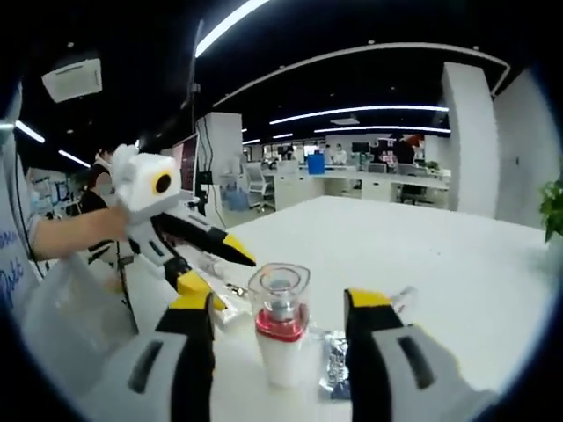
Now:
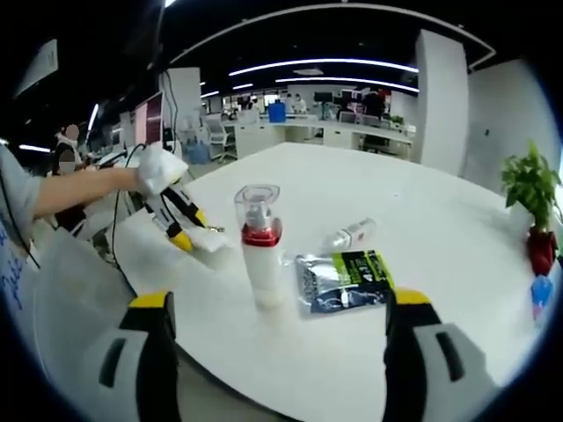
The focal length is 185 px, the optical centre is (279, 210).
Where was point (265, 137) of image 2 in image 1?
[304, 188]
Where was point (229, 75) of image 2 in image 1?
[269, 123]
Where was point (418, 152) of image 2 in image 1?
[454, 197]
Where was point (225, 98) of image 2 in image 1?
[266, 147]
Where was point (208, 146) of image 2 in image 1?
[247, 194]
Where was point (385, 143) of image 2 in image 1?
[422, 192]
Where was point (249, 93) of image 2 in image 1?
[289, 143]
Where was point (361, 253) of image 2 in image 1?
hidden
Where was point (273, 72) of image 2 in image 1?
[311, 122]
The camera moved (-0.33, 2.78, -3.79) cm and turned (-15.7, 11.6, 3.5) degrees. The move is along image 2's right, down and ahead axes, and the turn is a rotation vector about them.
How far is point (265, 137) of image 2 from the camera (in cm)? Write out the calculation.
In image 1: (304, 188)
Lens distortion: small
With the camera's turn undone = (304, 188) rotated by (15.7, -11.6, -3.5) degrees = (263, 133)
Disparity in y = 133 − 137 = -4 px, too small to triangulate
Depth ≈ 271.4 cm
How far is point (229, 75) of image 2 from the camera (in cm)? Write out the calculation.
In image 1: (269, 123)
Lens distortion: too large to triangulate
Depth ≈ 417.7 cm
